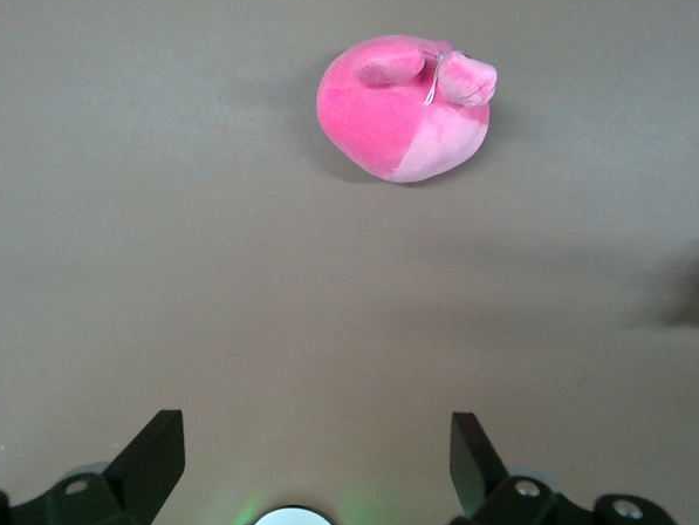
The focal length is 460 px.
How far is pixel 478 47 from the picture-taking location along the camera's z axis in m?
0.529

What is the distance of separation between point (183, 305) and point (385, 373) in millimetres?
290

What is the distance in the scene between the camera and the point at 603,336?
59.6 cm

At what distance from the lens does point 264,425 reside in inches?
25.31

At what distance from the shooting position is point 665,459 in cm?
62.7

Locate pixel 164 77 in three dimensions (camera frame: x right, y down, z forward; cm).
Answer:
(-22.5, -22.4, 55.1)

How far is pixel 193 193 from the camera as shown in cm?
57.9

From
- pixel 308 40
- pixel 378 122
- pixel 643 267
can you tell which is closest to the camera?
pixel 378 122

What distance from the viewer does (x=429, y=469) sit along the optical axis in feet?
2.116

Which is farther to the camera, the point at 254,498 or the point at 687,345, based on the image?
the point at 254,498

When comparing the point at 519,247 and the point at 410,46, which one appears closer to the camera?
the point at 410,46

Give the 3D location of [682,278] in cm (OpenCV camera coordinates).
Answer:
(42.4, 2.0, 57.6)

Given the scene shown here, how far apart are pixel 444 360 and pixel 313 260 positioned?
0.222 m

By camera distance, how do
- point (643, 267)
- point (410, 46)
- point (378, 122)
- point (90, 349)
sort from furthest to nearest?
point (90, 349), point (643, 267), point (378, 122), point (410, 46)

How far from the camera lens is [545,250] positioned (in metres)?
0.575

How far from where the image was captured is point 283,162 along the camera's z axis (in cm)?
56.6

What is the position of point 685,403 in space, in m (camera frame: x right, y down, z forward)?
(0.456, 0.192, 0.610)

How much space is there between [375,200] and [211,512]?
529mm

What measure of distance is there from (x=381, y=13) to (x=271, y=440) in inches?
22.69

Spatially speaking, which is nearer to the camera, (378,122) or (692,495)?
(378,122)

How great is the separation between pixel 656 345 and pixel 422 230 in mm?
348

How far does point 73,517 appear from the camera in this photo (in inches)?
3.72

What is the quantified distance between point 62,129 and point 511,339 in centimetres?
63.7
